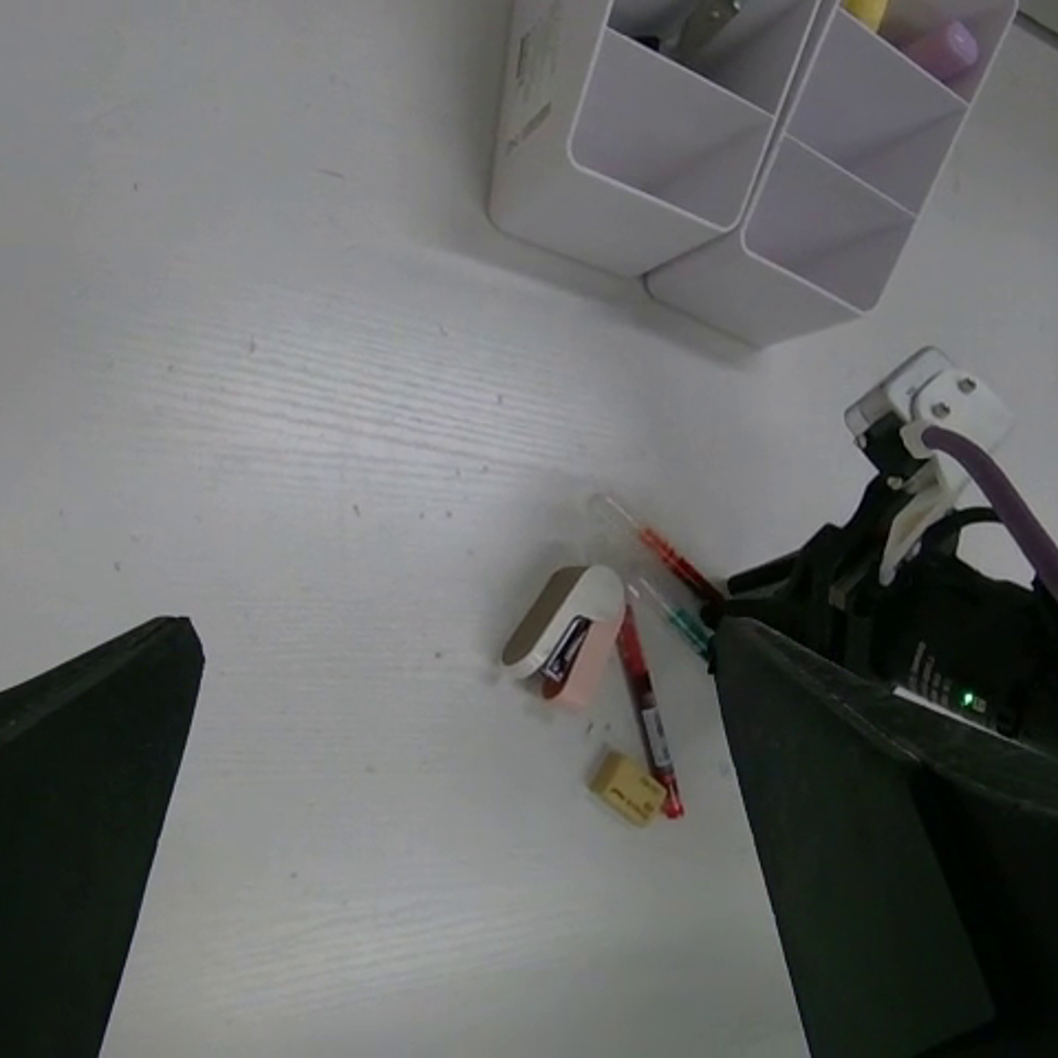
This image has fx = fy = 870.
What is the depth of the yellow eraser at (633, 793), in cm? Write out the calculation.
True size ≈ 3.7 cm
Edge pixels: (599, 767), (657, 811)
Apparent size = √((657 − 599)² + (811 − 767)²) = 73 px
Depth = focal length × true size / apparent size = 870 × 3.7 / 73 = 44.1 cm
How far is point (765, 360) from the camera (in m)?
0.492
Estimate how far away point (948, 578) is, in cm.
33.5
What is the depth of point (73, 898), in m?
0.106
